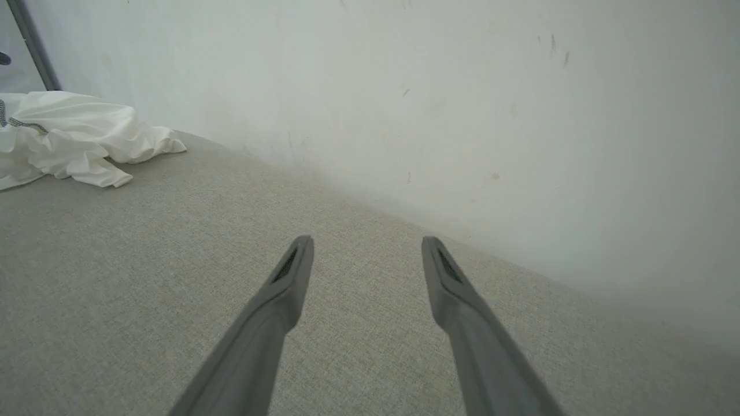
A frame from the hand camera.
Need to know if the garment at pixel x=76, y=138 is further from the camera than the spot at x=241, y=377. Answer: yes
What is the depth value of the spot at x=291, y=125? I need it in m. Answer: 0.551 metres
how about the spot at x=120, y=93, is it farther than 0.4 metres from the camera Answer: yes
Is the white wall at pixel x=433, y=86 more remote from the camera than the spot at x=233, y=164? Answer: no
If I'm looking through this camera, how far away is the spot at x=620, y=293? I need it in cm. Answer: 35.9 centimetres
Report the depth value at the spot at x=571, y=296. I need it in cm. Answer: 27.7 centimetres
